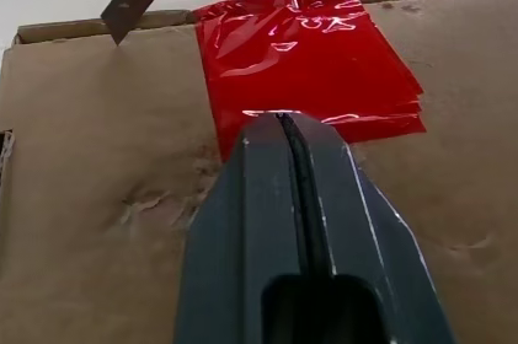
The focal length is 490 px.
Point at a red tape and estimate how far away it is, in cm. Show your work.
Position in the image: (309, 59)
Edges: (205, 82), (396, 55)
Span in the image = √((396 − 205)² + (82 − 55)²) = 193 px
Real span ≈ 5.1 cm
Distance = focal length × real span / span in the image = 490 × 5.1 / 193 = 12.9 cm
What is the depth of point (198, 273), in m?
0.06
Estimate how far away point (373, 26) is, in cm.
13.6
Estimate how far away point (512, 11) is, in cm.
14.5
